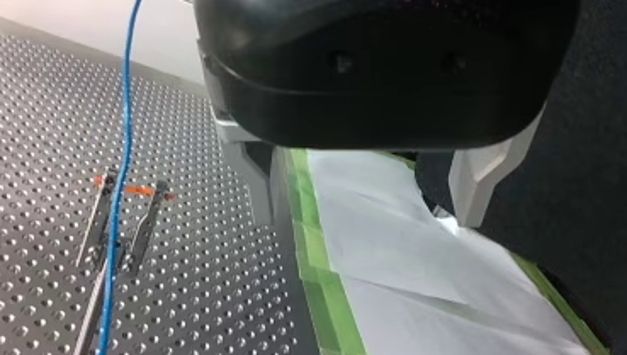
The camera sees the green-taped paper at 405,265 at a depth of 67.1 cm.
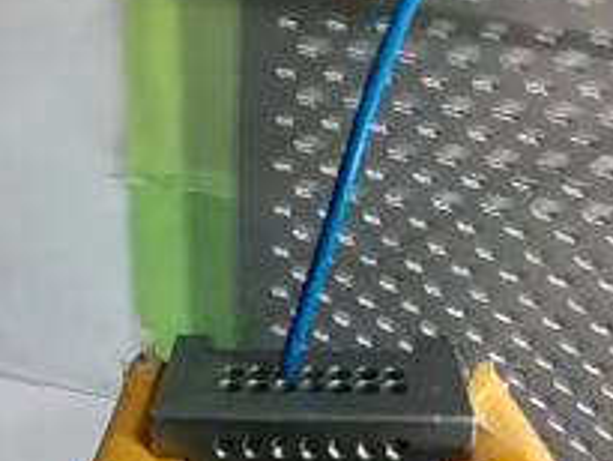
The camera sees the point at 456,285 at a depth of 38.9 cm.
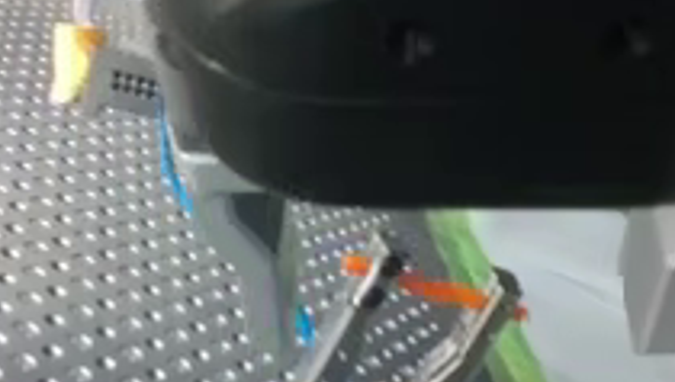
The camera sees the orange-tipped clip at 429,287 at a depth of 17.7 cm.
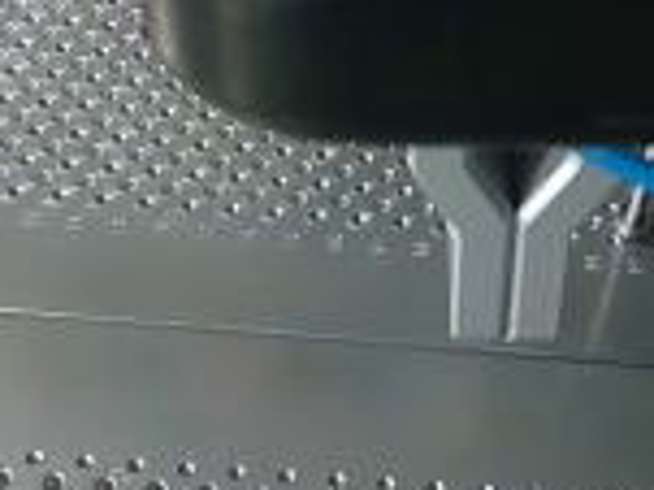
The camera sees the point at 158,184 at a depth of 62.7 cm.
